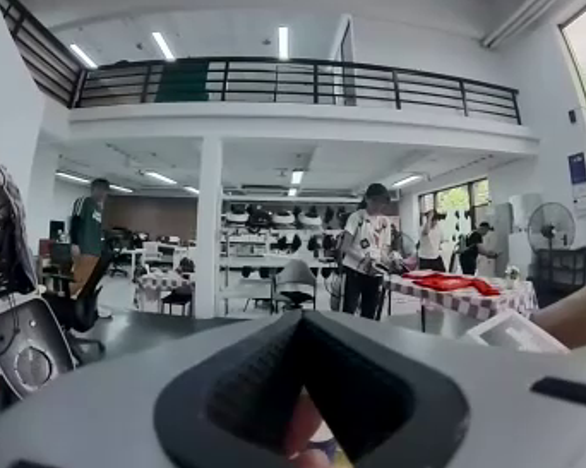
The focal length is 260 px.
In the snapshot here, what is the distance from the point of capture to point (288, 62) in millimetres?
3126

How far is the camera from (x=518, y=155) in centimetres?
328.3

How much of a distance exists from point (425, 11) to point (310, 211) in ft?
13.276

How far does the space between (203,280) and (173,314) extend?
72.8 centimetres

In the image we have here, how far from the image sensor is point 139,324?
2.742 metres

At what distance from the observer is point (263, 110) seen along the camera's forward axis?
2.928 m

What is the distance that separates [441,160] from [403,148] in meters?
1.361

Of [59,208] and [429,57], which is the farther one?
[59,208]

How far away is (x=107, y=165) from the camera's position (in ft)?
14.663

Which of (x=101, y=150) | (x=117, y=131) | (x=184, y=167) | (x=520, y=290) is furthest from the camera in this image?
(x=184, y=167)

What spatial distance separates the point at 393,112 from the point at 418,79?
0.991 metres

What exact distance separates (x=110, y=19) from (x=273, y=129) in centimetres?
388.1

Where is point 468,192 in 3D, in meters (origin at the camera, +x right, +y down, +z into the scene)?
(3.738, -0.741, 4.834)

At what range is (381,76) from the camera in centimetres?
323.7

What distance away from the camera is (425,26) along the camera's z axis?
3.184 m

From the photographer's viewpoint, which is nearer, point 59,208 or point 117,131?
point 117,131

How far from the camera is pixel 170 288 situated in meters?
3.101

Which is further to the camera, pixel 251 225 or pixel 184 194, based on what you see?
pixel 184 194

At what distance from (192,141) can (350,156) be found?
2.425 m

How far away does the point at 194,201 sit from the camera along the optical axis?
5.727 metres

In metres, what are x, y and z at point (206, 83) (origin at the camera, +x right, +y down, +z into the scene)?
(-1.241, -2.077, 3.109)

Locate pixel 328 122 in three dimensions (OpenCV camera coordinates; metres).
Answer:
(0.445, -1.381, 2.995)

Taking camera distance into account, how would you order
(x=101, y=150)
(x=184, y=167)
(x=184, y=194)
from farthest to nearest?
(x=184, y=194), (x=184, y=167), (x=101, y=150)
